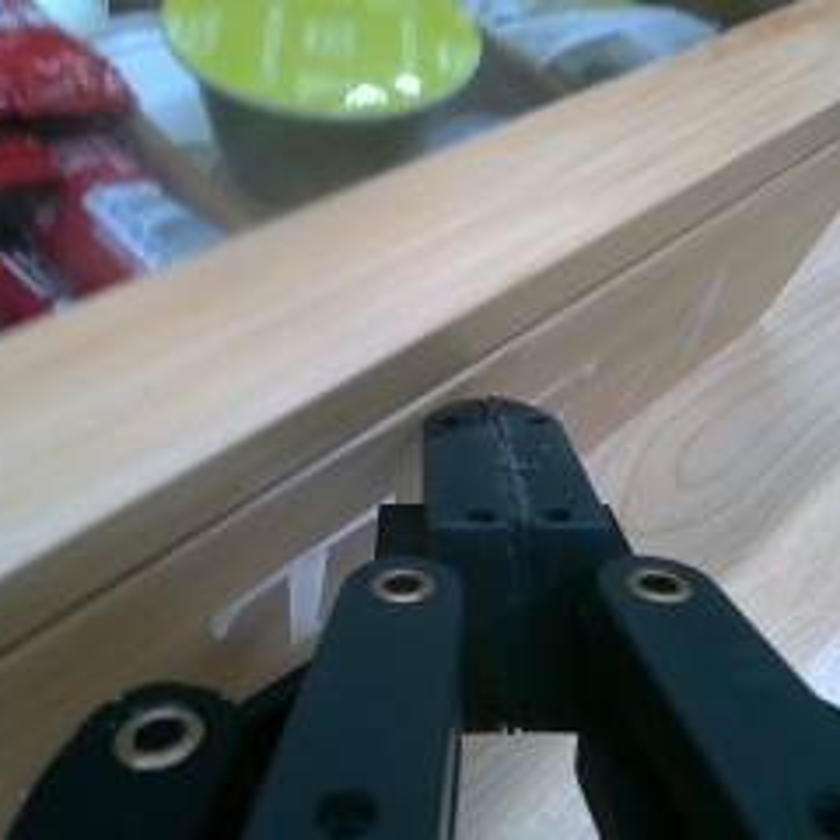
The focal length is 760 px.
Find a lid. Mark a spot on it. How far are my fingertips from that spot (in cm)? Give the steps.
Where the fingertips would meet: pixel (474, 470), depth ≈ 11.4 cm
Lid: pixel (309, 57), depth ≈ 11.9 cm
Ahead = object depth - fingertip depth = 11.9 - 11.4 = 0.5 cm
Right of the fingertips ≈ -2.5 cm
Down from the fingertips ≈ -6.4 cm
Total distance = √(ahead² + right² + down²) = √(0.5² + (-2.5)² + (-6.4)²) = 6.9 cm
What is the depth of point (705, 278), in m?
0.147
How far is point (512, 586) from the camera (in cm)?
7.8
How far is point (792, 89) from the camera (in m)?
0.126
